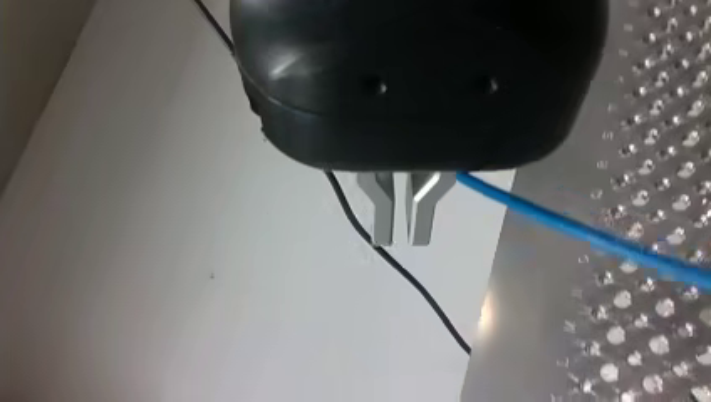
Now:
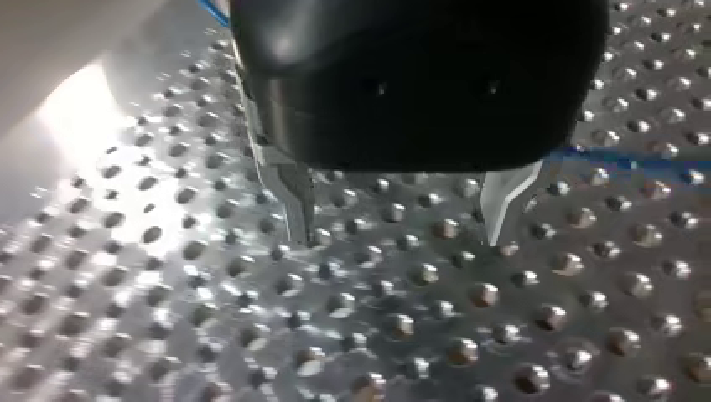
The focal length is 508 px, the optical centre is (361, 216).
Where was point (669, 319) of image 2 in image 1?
out of view
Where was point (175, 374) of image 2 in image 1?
out of view
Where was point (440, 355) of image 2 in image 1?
out of view
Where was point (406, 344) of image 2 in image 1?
out of view
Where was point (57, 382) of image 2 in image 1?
out of view
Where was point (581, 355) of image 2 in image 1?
out of view
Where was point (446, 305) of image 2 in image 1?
out of view
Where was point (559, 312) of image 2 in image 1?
out of view
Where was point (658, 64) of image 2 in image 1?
out of view
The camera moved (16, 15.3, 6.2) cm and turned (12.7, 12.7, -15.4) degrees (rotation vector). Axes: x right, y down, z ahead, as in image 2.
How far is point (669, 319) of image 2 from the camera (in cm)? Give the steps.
Same point in image 1: out of view, so can't triangulate
Estimated depth ≈ 14.7 cm
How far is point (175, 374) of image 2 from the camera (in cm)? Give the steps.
Same point in image 1: out of view, so can't triangulate
Estimated depth ≈ 15.7 cm
